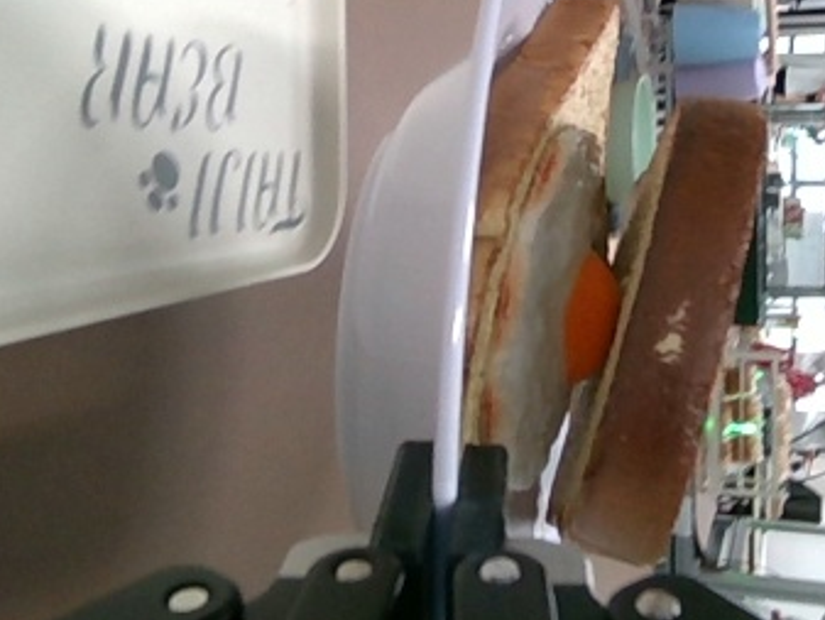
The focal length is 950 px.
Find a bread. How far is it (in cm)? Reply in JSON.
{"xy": [640, 412], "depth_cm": 17.1}
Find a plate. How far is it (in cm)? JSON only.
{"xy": [412, 234], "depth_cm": 16.1}
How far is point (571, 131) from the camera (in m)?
0.20
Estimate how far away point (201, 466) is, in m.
0.33
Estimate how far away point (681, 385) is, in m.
0.17
